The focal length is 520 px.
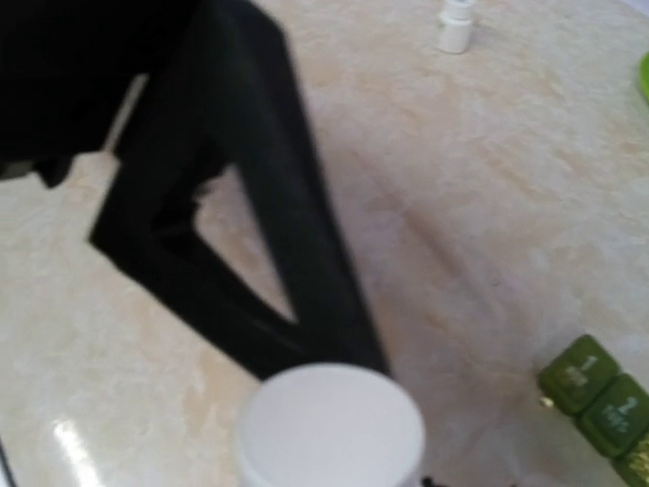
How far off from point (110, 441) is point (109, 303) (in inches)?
3.45

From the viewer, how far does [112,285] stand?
1.038 feet

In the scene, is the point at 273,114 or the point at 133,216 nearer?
the point at 273,114

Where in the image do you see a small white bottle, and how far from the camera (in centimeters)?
[456,25], 42.0 centimeters

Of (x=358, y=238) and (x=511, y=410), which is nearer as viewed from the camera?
(x=511, y=410)

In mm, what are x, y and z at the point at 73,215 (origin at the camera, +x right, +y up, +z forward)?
(-177, 20, 351)

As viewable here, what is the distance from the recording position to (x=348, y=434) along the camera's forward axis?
6.9 centimetres

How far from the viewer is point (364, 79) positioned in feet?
1.396

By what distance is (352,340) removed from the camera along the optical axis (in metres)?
0.087

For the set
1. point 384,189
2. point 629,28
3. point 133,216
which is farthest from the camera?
point 629,28

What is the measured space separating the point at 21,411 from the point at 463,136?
0.355m

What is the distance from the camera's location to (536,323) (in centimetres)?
29.3

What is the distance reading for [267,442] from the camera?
68 millimetres

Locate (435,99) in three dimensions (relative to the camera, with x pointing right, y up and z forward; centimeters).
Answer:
(9.4, 11.7, 40.8)

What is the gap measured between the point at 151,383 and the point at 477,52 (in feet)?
1.269

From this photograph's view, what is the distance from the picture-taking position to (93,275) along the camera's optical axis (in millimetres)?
321

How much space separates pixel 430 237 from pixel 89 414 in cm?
23.3

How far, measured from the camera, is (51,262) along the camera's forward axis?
0.328 meters
